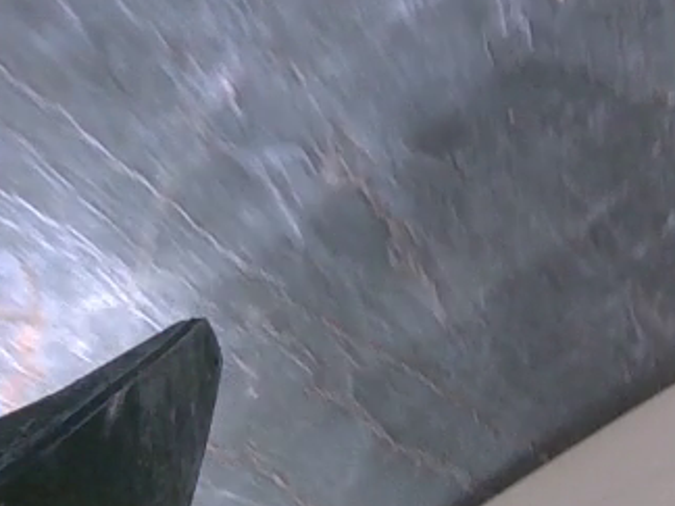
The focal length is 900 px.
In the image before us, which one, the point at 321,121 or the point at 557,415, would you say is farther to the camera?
the point at 557,415

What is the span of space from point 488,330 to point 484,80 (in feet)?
0.19

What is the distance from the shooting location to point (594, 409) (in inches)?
8.54

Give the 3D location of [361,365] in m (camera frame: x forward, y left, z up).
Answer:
(0.206, -0.006, -0.025)

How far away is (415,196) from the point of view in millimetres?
191

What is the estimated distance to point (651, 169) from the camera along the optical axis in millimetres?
194

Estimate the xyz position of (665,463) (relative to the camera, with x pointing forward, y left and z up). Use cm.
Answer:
(19.3, -7.4, -4.7)

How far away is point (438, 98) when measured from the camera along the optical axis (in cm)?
18.4

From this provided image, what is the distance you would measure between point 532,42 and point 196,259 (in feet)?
0.27

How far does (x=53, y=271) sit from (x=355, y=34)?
0.08 meters

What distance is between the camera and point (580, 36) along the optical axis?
181mm

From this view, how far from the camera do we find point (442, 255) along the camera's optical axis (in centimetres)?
19.7

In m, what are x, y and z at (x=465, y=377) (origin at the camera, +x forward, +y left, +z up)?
(0.209, -0.030, -0.029)

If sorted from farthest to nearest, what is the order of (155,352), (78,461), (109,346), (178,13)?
1. (109,346)
2. (178,13)
3. (155,352)
4. (78,461)

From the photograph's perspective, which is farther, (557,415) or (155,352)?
(557,415)

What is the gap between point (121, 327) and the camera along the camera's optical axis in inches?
7.74

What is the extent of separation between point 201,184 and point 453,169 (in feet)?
0.17

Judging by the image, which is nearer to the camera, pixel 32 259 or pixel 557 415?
pixel 32 259

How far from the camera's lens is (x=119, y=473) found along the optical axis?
0.383ft

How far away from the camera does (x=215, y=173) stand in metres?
0.19

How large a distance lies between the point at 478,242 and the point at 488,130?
0.03 metres

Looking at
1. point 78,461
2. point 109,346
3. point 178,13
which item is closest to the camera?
point 78,461

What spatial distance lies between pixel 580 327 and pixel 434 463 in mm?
48
